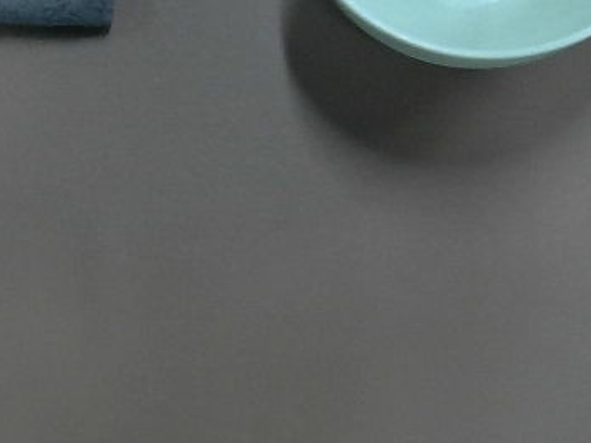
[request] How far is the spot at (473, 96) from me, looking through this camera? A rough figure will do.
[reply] The camera is 33 centimeters from the spot at (473, 96).
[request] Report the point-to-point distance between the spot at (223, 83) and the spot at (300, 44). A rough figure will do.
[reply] I'd say 4 centimeters.
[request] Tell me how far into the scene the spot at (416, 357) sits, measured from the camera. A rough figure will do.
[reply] Its depth is about 32 centimeters.
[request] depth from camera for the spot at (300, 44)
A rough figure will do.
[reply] It's about 34 centimeters away.
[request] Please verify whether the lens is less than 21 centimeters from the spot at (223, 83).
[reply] Nope
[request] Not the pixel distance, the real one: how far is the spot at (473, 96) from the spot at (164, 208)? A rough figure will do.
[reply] Best guess: 14 centimeters.
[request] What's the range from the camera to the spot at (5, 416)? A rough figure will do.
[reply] About 32 centimeters.
